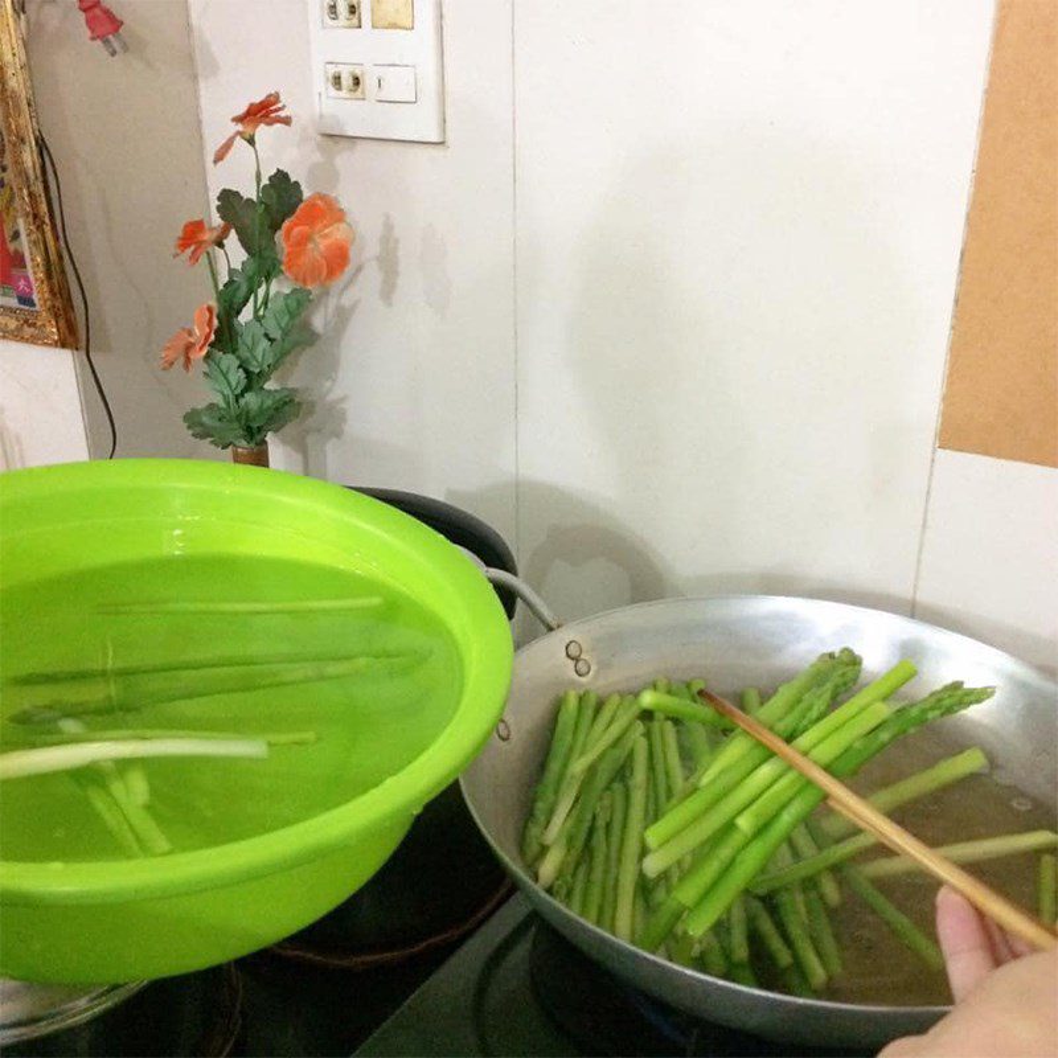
How far off is the flower stem seen at (257, 212) from whoever took this picture (metres)? Round it. Reply in plain English.
=> Approximately 1.15 m.
closest to cam between the artificial flower arrangement and the green asparagus spear seen at (868, 840)? Reply in plain English.
=> The nearer one is the green asparagus spear.
